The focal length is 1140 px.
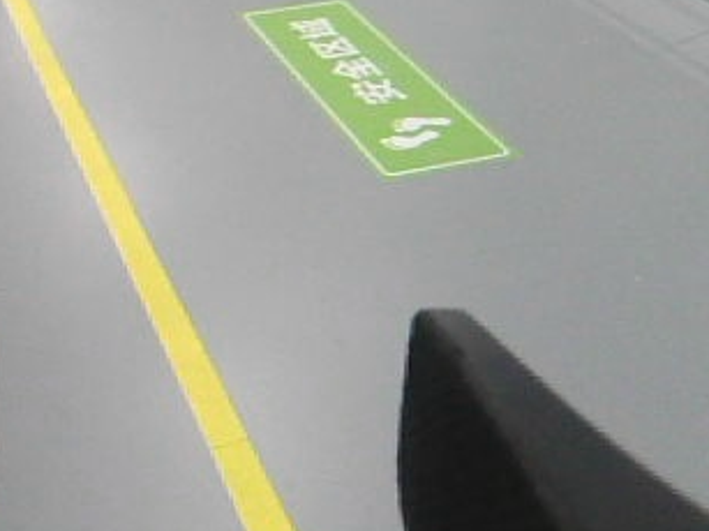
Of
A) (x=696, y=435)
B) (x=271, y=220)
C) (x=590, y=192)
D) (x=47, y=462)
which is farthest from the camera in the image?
(x=590, y=192)

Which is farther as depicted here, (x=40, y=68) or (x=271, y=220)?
(x=40, y=68)

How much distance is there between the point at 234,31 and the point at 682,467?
139.6 cm

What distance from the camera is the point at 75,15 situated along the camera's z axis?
2.522 meters

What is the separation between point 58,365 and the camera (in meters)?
1.580

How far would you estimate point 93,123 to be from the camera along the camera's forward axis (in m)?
2.128

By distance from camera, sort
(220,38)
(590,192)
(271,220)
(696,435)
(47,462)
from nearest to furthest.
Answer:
(47,462)
(696,435)
(271,220)
(590,192)
(220,38)

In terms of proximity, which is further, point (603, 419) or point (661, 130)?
point (661, 130)

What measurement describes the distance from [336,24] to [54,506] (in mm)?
1497

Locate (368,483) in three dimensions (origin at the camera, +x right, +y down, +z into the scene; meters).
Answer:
(0.013, 0.264, 1.470)

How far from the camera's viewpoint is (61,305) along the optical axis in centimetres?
168.3

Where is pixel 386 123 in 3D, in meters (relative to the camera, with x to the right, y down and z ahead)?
(0.065, -0.273, 2.218)

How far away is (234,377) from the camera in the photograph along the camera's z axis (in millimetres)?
1598

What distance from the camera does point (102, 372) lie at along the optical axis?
5.184 feet

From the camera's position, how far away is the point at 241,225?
189.3 centimetres

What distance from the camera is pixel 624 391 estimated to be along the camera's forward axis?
5.439ft

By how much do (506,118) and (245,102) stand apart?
0.511m

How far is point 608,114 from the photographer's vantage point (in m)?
2.317

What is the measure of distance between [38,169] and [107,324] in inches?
17.89

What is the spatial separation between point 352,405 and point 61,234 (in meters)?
0.581

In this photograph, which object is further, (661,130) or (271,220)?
(661,130)

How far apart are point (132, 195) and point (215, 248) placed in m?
0.207

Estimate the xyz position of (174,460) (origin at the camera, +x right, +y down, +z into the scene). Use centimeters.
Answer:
(-22.7, 24.4, 146.8)
